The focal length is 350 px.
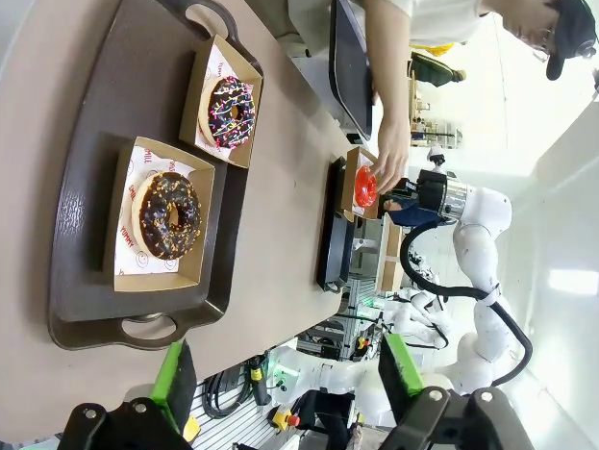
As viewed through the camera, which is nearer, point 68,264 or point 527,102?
point 68,264

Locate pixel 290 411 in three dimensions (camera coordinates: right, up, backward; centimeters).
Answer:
(-3.1, -69.9, -118.4)

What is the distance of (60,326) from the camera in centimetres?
25.4

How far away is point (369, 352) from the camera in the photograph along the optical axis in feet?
9.603

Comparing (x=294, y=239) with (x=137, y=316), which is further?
(x=294, y=239)

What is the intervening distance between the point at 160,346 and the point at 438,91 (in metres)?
5.104

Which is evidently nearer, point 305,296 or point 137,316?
point 137,316

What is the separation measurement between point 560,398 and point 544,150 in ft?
9.015

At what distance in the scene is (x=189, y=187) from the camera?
37.2cm

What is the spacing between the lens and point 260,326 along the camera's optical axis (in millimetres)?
666

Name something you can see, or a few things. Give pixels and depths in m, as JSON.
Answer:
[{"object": "chocolate donut", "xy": [168, 214], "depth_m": 0.336}, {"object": "purple-pink sprinkled donut", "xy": [231, 111], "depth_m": 0.417}]

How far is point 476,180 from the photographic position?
4.150 m

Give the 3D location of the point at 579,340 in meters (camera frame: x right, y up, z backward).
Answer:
(2.230, -0.903, -2.016)

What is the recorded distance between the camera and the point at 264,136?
615 mm

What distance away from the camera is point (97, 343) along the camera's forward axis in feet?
0.910

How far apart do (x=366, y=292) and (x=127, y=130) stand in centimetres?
285.8

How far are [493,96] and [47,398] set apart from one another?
5.194m

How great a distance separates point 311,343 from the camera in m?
2.852
